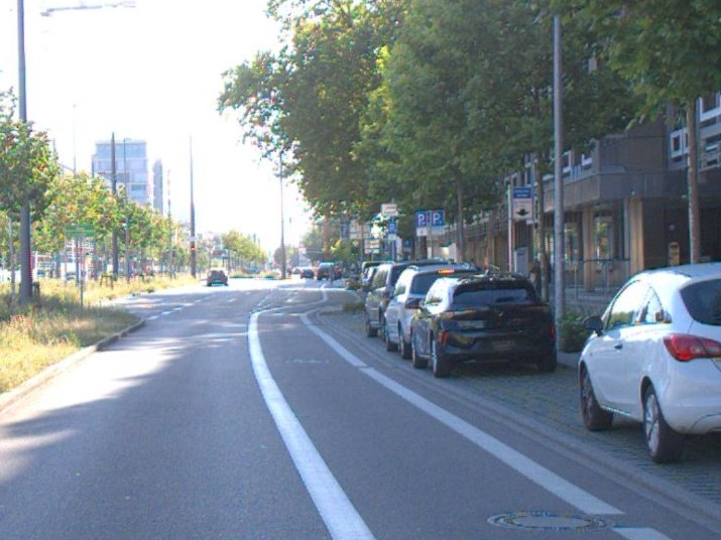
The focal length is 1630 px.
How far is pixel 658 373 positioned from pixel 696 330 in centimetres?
45

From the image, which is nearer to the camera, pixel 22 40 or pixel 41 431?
pixel 41 431

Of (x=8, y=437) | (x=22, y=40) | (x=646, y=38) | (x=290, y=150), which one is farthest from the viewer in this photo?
(x=290, y=150)

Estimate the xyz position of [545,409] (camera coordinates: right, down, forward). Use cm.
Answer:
(201, 146, 1816)

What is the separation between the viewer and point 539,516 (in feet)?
35.1

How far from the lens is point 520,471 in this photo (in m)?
13.0

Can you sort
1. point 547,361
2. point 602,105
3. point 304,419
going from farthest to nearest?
point 602,105
point 547,361
point 304,419

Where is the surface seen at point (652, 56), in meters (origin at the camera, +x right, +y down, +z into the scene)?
(3.87, -2.71, 22.09)

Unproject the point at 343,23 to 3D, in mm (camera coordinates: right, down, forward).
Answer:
(-862, -11222, 77883)

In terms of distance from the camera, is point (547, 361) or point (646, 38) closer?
point (646, 38)

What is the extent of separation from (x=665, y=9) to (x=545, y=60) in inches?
327

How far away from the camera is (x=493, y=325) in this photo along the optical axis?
23.6 m

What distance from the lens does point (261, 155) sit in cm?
7929

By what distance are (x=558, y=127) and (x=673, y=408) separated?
52.2 feet

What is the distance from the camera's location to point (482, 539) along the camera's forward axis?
9.72 m

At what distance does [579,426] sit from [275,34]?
6084cm

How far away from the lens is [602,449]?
14175 mm

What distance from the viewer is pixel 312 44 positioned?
74714 millimetres

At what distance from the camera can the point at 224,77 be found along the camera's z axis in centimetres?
7884

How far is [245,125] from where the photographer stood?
7929 cm

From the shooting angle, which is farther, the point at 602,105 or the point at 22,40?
the point at 22,40

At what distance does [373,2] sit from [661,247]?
25.1 metres

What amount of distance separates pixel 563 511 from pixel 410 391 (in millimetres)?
10788
